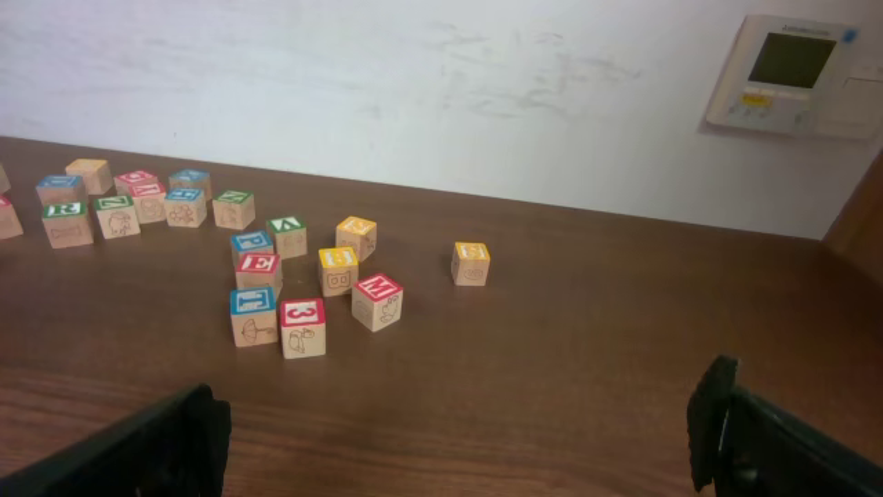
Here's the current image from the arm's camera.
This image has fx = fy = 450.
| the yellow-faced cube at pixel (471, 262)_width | 35 millimeters |
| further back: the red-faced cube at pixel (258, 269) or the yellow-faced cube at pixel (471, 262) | the yellow-faced cube |
